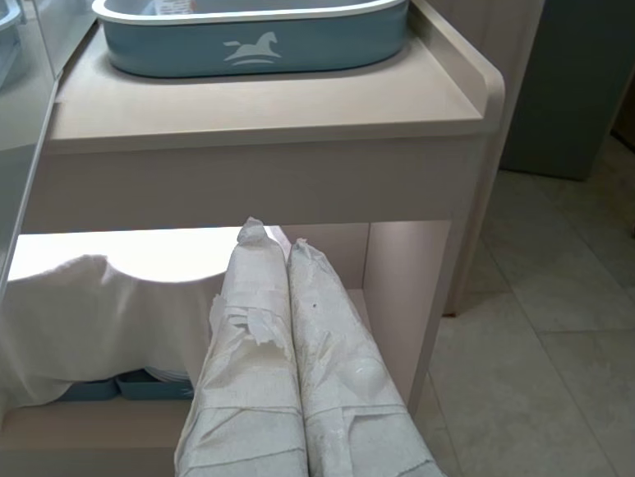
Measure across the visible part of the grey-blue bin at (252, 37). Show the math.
Real span ≈ 31.3 cm
Edge pixels: (105, 37), (405, 37)
Span in pixels = 405 - 105 = 300 px
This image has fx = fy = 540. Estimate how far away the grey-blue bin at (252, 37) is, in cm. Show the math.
Depth = focal length × real span / span in pixels = 540 × 31.3 / 300 = 56.3 cm
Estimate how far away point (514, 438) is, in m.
1.21
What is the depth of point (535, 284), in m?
1.55
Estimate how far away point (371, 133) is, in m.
0.45
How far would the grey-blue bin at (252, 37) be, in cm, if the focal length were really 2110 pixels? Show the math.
Depth = focal length × real span / span in pixels = 2110 × 31.3 / 300 = 220.1 cm
